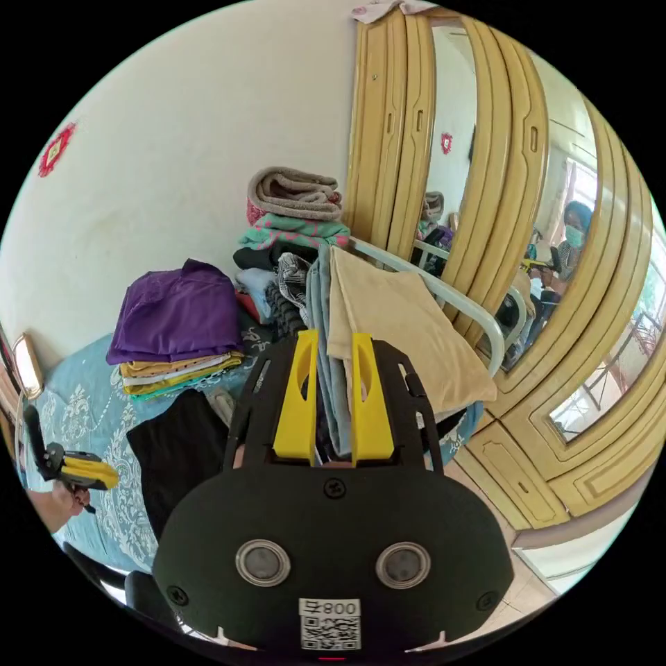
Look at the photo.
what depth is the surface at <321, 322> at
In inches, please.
9.8 in
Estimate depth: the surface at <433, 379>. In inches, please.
9.1 in
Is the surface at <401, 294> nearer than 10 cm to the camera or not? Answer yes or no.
no
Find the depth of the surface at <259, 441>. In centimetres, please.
6.0 cm
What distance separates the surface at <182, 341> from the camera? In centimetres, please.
29.8 cm
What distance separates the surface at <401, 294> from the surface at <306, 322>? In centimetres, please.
17.3 cm
